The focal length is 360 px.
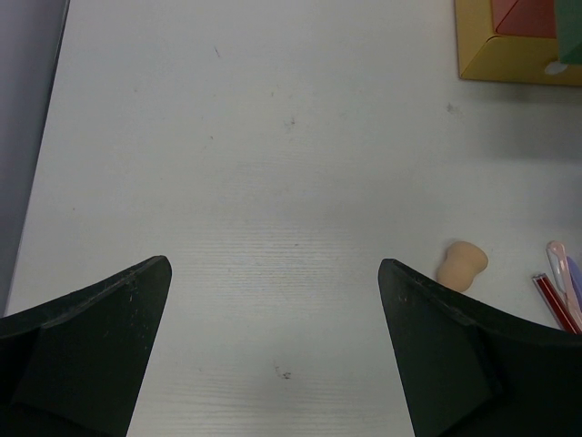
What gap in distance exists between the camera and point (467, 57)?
0.403 meters

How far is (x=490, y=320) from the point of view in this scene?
81 millimetres

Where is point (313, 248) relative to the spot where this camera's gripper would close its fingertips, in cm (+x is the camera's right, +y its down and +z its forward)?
(3.3, 0.9, 22.5)

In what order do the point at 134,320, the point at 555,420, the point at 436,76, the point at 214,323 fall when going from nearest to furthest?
1. the point at 555,420
2. the point at 134,320
3. the point at 214,323
4. the point at 436,76

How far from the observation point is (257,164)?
0.396 meters

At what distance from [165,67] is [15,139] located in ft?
0.650

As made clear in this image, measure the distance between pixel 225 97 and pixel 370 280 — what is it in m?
0.265

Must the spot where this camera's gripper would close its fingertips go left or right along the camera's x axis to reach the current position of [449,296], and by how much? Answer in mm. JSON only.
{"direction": "right", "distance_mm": 51}

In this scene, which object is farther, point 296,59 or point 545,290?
point 296,59

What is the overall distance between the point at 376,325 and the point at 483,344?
11.80 inches

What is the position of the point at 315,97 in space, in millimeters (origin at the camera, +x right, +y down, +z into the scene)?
(33, -149, 418)

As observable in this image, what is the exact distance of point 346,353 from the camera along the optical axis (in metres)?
0.350

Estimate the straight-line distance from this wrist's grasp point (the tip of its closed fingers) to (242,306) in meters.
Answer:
0.223

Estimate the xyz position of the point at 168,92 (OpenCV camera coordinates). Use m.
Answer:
(-0.140, -0.156, 0.416)

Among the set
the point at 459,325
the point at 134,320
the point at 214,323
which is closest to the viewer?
the point at 459,325

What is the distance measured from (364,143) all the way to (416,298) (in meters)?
0.322

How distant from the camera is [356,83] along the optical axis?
16.69 inches

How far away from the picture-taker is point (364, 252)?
14.74 inches

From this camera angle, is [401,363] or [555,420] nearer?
[555,420]

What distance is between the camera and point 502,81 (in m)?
0.427

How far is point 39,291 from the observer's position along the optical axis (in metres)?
0.359

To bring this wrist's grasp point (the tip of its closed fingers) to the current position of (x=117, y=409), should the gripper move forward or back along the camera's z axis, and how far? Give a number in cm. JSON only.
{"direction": "back", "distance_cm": 4.4}

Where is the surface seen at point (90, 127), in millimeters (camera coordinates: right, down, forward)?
(-225, -111, 404)

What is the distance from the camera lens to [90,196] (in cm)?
38.4

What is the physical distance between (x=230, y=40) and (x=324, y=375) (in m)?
0.399

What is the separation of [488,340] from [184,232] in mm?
341

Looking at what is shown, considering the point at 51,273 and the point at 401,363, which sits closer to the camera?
the point at 401,363
